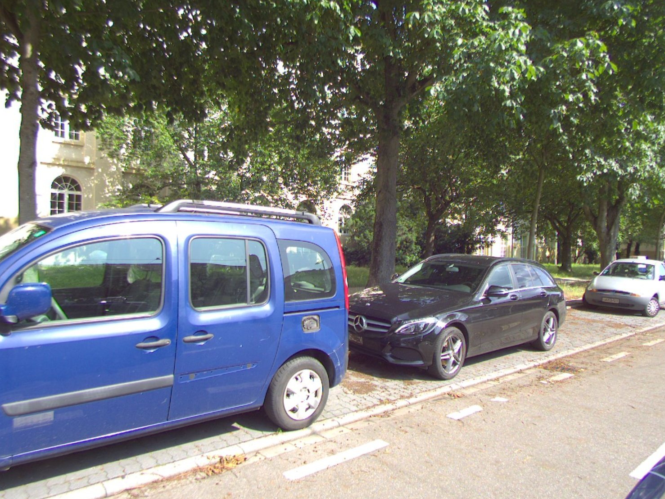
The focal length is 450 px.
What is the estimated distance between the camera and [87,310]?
4015 millimetres

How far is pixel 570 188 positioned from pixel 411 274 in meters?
25.4

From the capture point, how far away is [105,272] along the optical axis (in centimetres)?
275

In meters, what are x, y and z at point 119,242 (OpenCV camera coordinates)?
(-1.40, -0.05, 2.84)

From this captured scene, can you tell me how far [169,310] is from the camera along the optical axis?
466cm

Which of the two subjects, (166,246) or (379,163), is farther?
(379,163)

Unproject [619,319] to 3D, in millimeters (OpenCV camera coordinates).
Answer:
(6715, 1580, 10949)

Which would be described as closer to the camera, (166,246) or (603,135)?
(166,246)

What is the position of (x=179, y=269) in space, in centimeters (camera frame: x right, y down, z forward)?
(-109, 13, 310)

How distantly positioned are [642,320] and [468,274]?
5571mm

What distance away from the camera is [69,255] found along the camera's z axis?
2.59m

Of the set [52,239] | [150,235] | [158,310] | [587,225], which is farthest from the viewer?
[587,225]

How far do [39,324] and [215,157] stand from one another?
17530 millimetres

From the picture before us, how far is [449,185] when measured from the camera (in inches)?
794

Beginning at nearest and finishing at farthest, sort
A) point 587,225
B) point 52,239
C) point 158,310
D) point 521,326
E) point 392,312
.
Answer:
point 52,239 → point 158,310 → point 392,312 → point 521,326 → point 587,225

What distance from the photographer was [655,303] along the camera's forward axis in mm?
12049

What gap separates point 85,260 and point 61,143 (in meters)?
24.1

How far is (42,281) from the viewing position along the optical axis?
2506mm

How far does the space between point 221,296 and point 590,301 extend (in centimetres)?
1204

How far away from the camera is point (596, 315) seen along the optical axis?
11529 millimetres

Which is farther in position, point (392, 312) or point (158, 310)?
point (392, 312)

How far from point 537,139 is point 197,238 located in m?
13.2

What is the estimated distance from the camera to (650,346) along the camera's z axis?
318 inches
